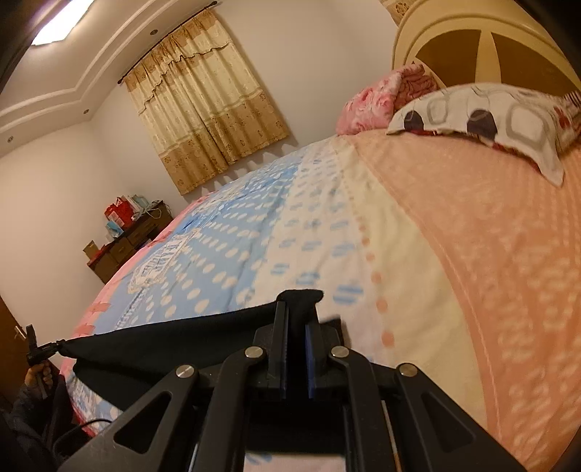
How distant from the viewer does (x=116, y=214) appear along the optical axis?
6.870 feet

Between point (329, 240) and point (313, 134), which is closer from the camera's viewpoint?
point (329, 240)

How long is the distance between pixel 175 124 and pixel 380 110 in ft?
7.375

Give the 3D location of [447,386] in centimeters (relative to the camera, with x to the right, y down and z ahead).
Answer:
(10.7, 9.4, 10.4)

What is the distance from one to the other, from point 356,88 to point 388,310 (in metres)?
2.286

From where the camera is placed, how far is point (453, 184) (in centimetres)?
25.4

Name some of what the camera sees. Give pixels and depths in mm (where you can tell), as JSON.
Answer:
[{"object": "headboard", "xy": [472, 40]}, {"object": "patterned pillow", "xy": [490, 120]}, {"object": "folded pink blanket", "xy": [378, 98], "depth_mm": 748}, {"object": "pants", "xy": [174, 341]}]

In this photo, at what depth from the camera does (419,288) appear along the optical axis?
0.566 ft

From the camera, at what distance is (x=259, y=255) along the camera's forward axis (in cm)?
37.0

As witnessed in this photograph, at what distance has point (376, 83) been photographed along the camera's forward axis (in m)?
0.780

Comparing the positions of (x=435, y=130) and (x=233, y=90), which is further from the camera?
(x=233, y=90)

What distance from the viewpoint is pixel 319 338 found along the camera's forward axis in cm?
8.2

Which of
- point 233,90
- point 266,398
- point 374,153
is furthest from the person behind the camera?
point 233,90

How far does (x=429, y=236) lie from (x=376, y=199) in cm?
14.9

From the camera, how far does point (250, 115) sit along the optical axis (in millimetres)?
1920

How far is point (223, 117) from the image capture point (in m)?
1.940

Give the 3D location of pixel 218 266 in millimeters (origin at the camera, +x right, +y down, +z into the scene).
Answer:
(-143, 32, 409)

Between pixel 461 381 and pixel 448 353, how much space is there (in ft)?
0.085
